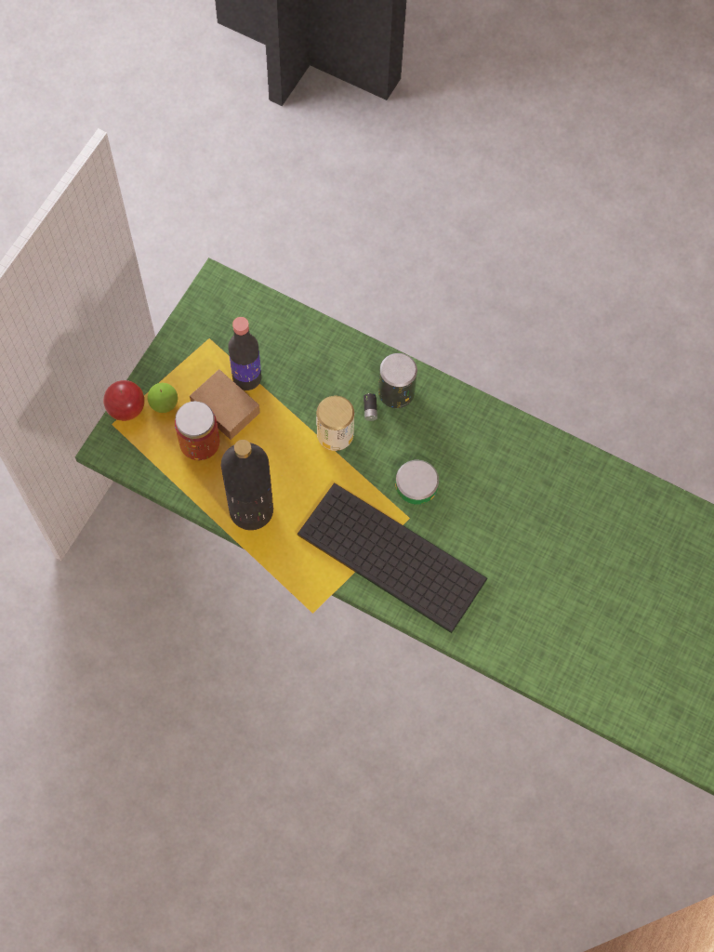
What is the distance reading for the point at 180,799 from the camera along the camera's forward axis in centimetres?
354.5

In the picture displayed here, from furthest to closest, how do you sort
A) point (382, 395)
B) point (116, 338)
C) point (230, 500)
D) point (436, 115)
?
point (436, 115) → point (116, 338) → point (382, 395) → point (230, 500)

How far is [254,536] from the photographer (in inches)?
111.29

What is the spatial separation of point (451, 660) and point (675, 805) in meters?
0.657

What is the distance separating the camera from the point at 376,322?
4055mm

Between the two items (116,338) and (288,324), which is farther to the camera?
(116,338)

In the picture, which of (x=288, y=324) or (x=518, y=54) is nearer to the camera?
(x=288, y=324)

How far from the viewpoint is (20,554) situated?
377.7 cm

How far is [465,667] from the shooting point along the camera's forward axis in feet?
12.086

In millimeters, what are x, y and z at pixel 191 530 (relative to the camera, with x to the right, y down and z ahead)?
(-439, 144, 3811)

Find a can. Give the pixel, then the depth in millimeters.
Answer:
[397, 380], 2839 millimeters

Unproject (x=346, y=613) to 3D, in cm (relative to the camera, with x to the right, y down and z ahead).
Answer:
(-2.8, 35.5, 373.3)

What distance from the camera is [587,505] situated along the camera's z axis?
2.865 m

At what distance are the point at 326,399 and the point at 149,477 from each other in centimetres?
39.0

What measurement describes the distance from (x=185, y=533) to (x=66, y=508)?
0.341 meters

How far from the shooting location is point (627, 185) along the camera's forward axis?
4241mm

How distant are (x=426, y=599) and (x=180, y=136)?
206.3 centimetres

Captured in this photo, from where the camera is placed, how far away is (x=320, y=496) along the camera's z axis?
2861mm
